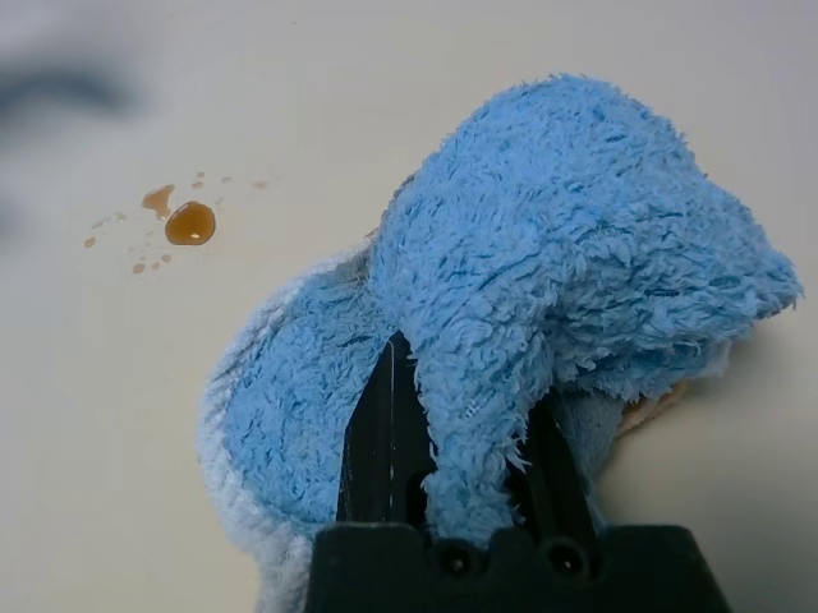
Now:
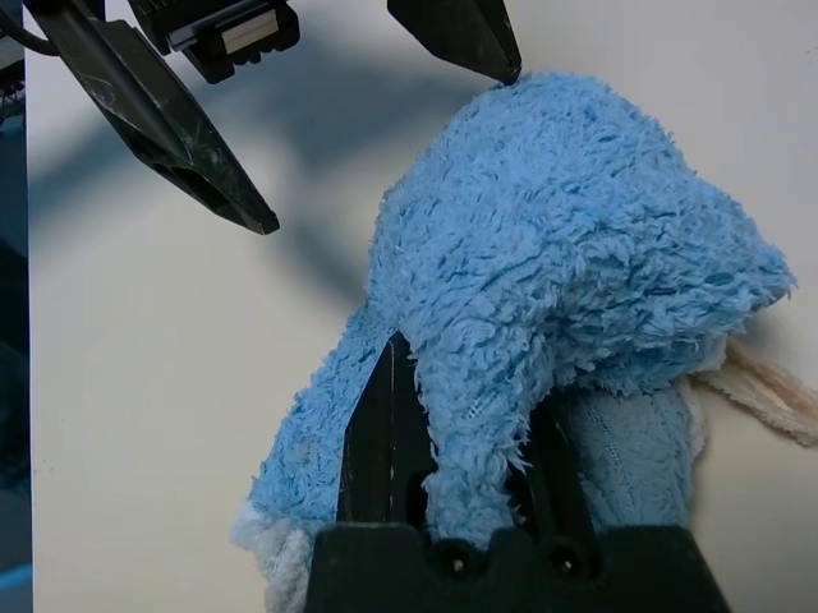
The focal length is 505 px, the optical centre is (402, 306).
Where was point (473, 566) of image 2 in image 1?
on the gripper
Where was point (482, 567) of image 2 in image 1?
on the gripper
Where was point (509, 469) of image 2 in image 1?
on the gripper
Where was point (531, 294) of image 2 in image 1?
moved
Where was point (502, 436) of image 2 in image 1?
moved
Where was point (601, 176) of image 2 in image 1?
moved
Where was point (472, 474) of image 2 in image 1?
moved
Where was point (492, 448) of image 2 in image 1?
moved
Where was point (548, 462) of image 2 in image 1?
on the gripper
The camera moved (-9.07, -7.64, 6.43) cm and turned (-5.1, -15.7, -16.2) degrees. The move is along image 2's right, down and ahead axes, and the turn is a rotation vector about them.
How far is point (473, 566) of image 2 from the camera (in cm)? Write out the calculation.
Same point in image 1: it moves with the camera, so can't triangulate
Depth ~ 6.2 cm
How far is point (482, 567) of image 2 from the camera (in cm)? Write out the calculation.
Same point in image 1: it moves with the camera, so can't triangulate
Depth ~ 6.2 cm
